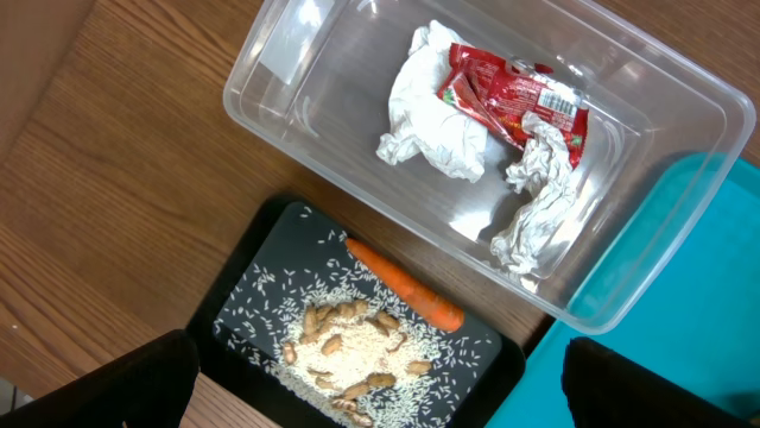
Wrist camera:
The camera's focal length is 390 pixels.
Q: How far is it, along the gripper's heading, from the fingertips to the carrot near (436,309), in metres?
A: 0.20
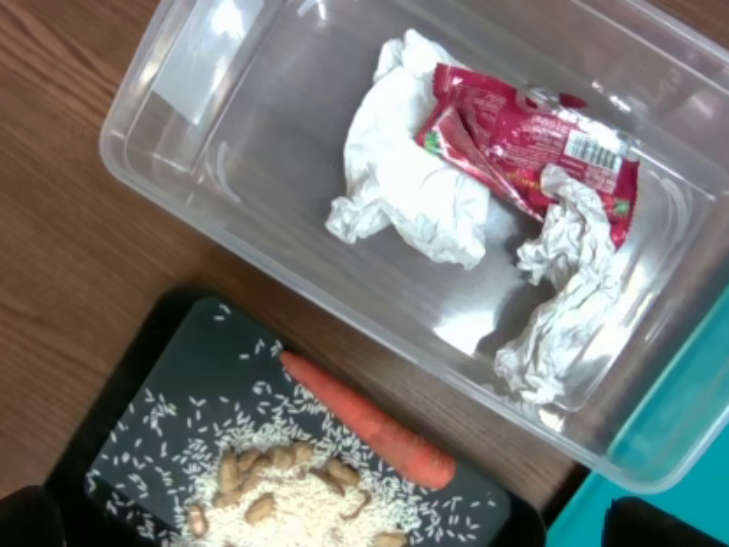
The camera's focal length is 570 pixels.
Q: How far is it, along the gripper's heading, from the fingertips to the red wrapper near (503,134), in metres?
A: 0.25
